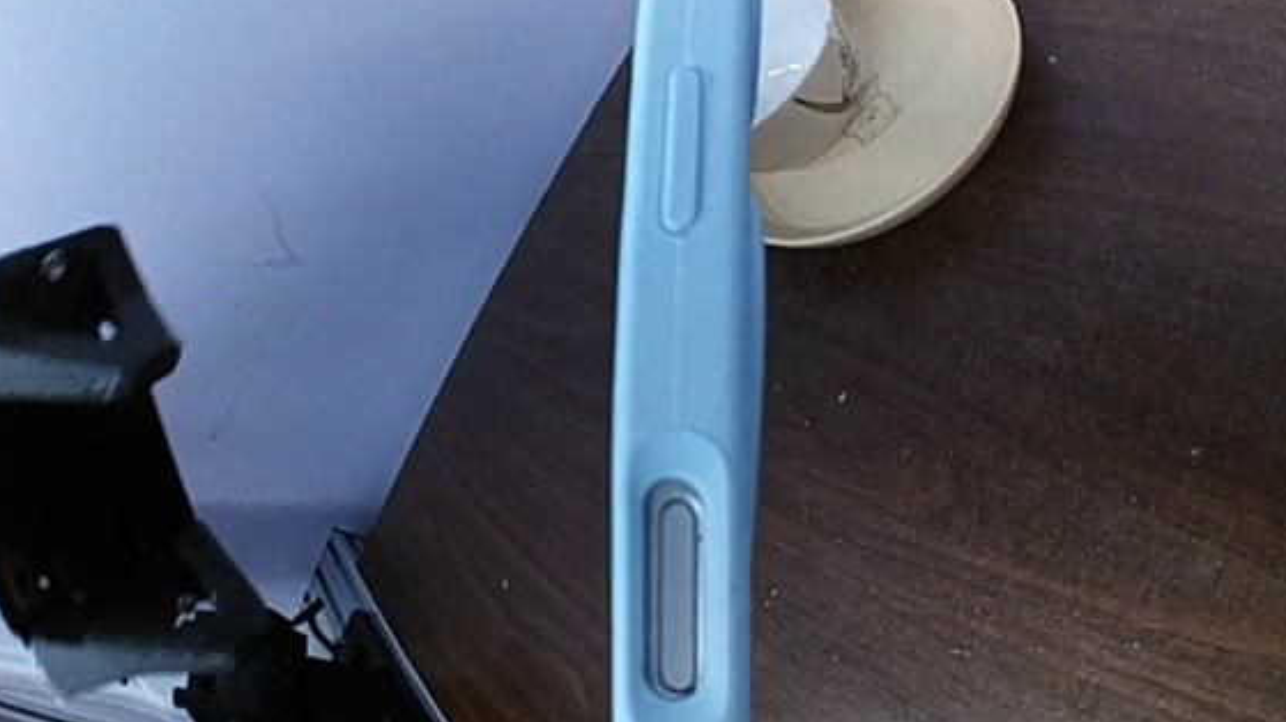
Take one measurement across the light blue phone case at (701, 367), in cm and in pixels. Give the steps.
Actual size ≈ 1.3 cm
Opposite edges: (614, 366), (759, 369)
Size in pixels = √((759 - 614)² + (369 - 366)²) = 145 px
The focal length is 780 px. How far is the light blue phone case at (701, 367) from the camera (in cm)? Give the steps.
Depth = focal length × actual size / size in pixels = 780 × 1.3 / 145 = 7.0 cm
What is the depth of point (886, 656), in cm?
28.4
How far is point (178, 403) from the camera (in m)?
0.532
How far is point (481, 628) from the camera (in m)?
0.458
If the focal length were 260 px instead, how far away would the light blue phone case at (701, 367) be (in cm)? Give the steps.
Depth = focal length × actual size / size in pixels = 260 × 1.3 / 145 = 2.3 cm
